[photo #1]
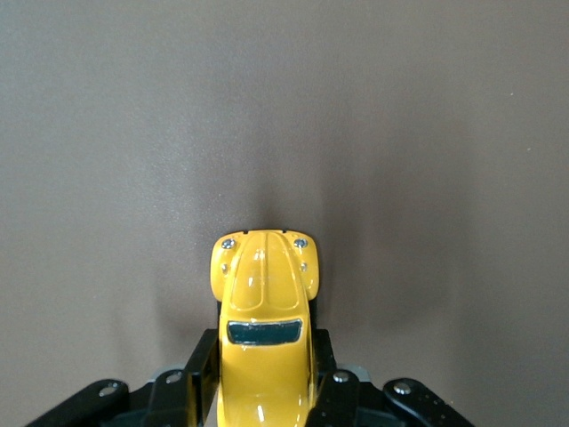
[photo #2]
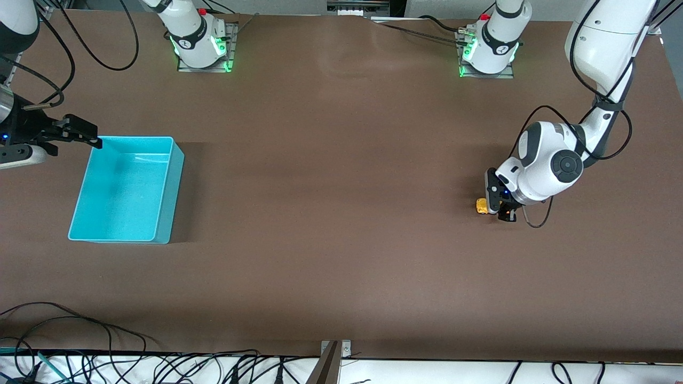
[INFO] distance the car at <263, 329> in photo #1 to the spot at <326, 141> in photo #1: 9 cm
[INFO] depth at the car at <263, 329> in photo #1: 13 cm
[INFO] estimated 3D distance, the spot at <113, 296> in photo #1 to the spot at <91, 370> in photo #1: 4 cm
